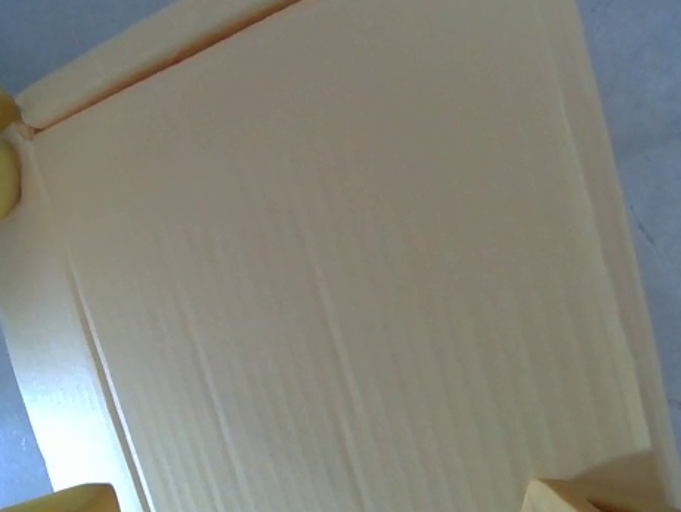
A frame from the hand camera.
(1) Work out how far pixel x=658, y=372 is from the camera's viewpoint. Answer in centimeters.
Solution: About 8.6 centimeters.
(2) From pixel x=658, y=372, how far is pixel x=260, y=196 (centimeters)?
Solution: About 6.8 centimeters.
(3) Looking at this photo, would you say pixel x=665, y=139 is nearer to the camera than pixel x=409, y=217? Yes or no?
Solution: No.
(4) Please tell me the depth of pixel x=339, y=347 as seen from the camera. Answer in centimeters.
Solution: About 9.9 centimeters.
(5) Estimate the camera's range to pixel x=550, y=306. Answer in centimeters.
Solution: About 8.6 centimeters.
(6) depth of pixel x=260, y=196
Answer in centimeters.
Solution: About 10.1 centimeters.
